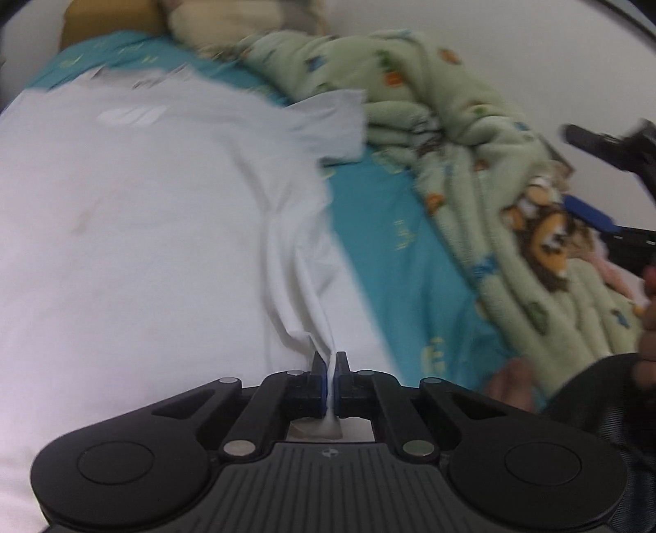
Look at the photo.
When the surface at [102, 333] and the surface at [495, 51] are compared by camera distance, the farther is the surface at [495, 51].
As the crow flies, the surface at [209, 109] to the surface at [533, 65] is 81.1 centimeters.
Between the surface at [209, 109] and the surface at [130, 228], the one lying at greater depth is the surface at [209, 109].
Seen from the camera, the surface at [188, 118] lies at a depth of 34.3 centimeters.
Ranking the surface at [427, 283] and the surface at [533, 65] by depth, the farther comes out as the surface at [533, 65].
